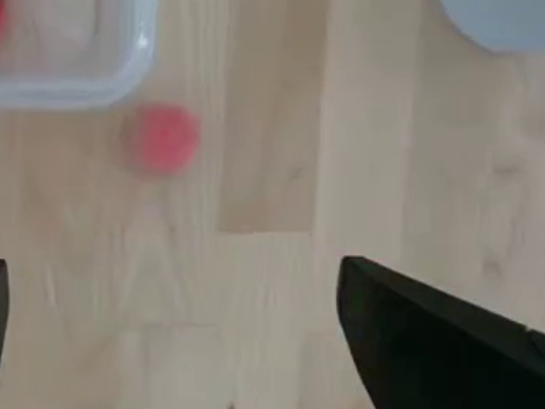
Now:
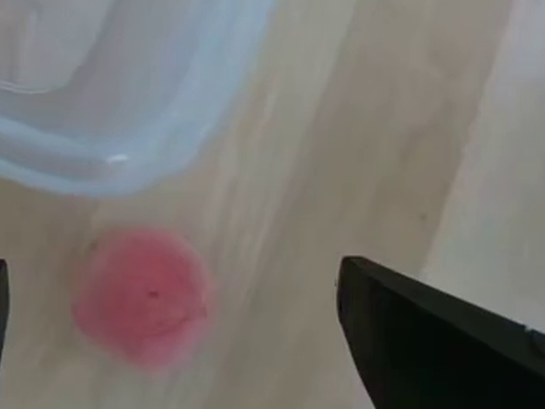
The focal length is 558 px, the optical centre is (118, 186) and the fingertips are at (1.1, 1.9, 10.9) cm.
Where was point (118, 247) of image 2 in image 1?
[138, 121]
